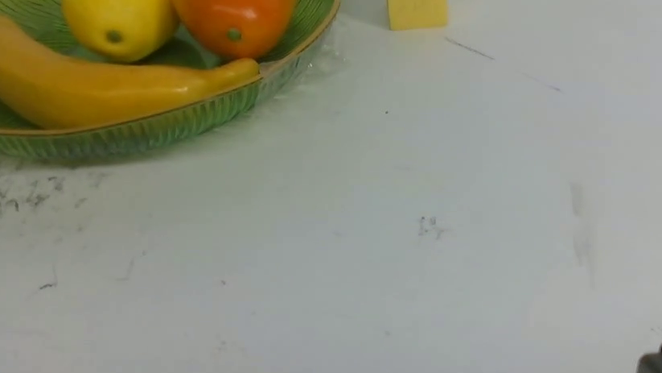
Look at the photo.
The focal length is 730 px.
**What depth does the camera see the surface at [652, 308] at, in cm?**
26.4

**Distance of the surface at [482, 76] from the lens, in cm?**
39.9

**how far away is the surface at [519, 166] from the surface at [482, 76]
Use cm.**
8.0

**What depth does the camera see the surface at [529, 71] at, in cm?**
39.8

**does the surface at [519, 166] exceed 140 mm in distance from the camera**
yep

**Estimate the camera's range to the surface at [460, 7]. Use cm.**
46.2

